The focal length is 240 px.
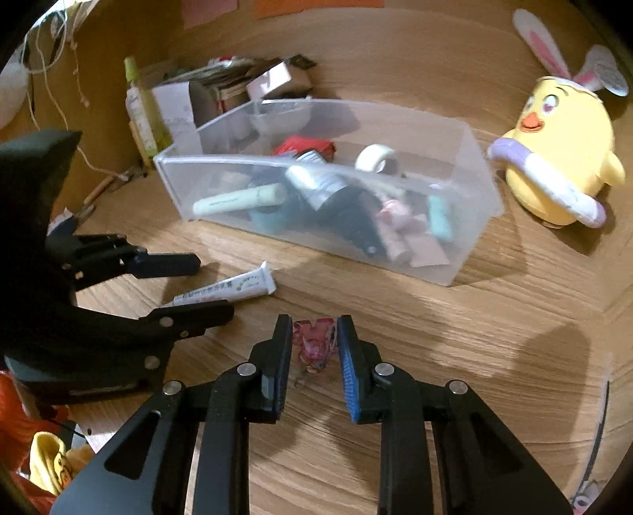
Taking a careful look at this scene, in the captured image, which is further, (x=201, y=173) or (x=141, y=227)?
(x=141, y=227)

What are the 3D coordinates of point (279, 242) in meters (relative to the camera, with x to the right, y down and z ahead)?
(-0.027, -0.017, 0.197)

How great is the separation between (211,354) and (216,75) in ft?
1.109

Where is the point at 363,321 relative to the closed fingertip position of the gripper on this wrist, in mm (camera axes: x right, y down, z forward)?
(31, -1, 16)

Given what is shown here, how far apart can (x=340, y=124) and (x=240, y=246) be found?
6.91 inches

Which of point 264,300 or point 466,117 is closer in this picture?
point 264,300

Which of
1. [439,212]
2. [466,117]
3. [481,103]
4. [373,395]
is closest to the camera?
[373,395]

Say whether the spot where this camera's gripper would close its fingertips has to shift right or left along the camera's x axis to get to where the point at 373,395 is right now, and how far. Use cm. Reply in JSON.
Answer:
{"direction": "right", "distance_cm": 1.9}

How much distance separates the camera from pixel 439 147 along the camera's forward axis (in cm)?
21.4

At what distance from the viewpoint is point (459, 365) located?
118 millimetres

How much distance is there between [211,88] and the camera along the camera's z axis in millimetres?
264

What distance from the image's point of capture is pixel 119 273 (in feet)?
0.428

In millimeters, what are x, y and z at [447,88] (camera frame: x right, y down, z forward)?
(187, -241, 235)

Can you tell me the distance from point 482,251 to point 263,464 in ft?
0.717

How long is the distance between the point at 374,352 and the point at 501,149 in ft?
0.795

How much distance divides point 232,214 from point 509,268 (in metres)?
0.240

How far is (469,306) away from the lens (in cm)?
14.2

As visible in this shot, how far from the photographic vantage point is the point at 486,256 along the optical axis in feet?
0.549

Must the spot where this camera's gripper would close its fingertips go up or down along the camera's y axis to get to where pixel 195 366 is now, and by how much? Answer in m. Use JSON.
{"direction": "down", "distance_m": 0.029}

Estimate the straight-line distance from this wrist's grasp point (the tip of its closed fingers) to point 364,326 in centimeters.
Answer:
3.4

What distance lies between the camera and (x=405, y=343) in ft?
0.437

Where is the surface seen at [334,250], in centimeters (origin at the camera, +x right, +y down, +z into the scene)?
(1.6, -1.0, 17.9)

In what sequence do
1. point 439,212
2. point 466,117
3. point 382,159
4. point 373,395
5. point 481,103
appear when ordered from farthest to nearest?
point 466,117, point 481,103, point 382,159, point 439,212, point 373,395

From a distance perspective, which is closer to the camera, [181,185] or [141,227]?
[181,185]

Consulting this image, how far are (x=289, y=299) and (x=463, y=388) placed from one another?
0.120 metres

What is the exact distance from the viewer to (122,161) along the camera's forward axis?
1.198ft

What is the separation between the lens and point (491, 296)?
0.144 m
